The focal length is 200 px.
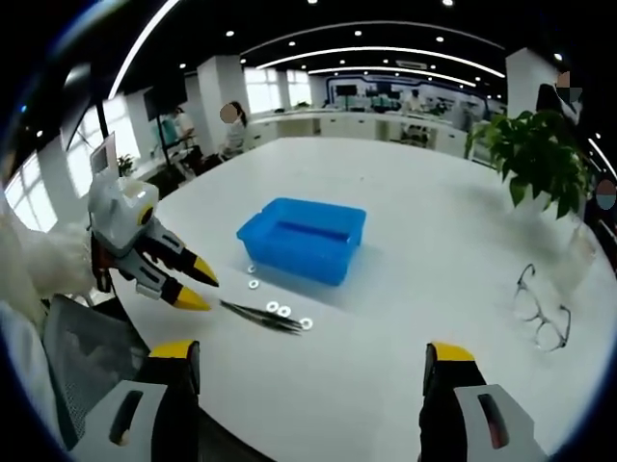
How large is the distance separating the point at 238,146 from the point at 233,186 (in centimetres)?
171.5

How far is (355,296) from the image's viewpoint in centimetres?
25.1

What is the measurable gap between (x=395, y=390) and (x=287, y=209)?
32.3 centimetres

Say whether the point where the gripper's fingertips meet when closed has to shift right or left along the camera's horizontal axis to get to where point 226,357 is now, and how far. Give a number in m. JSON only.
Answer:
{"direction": "left", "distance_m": 0.102}

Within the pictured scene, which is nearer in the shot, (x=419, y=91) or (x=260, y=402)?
(x=260, y=402)

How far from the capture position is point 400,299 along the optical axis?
238 mm

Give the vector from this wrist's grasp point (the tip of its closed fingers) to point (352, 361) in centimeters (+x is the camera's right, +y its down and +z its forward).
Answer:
(4.0, 5.8, 6.2)

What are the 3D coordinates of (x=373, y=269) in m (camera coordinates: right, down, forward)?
(0.090, 0.031, 0.283)

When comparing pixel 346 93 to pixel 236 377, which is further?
pixel 346 93

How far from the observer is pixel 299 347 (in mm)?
206

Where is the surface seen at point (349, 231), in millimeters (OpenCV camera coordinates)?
(63, -26, 330)

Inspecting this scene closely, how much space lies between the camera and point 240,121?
1.735m

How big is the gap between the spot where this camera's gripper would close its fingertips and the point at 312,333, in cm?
10.0

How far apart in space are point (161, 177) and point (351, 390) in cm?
273.7

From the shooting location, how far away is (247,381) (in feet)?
0.579

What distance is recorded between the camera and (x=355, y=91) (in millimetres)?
3974

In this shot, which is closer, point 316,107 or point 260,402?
point 260,402

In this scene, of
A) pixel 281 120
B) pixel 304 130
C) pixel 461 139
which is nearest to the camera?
pixel 461 139

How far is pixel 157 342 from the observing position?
0.207 metres

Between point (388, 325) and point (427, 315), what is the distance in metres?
0.056

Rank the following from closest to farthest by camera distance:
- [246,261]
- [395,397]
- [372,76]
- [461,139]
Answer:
[395,397] < [246,261] < [461,139] < [372,76]

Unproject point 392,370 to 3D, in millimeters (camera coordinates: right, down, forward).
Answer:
(86, 128, 173)

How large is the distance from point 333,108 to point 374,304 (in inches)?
246.09

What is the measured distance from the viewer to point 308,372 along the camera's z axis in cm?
18.4

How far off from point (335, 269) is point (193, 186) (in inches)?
26.98

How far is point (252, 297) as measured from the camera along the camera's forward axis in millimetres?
264

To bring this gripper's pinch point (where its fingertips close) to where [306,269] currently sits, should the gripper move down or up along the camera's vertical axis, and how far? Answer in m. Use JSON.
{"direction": "up", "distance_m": 0.031}
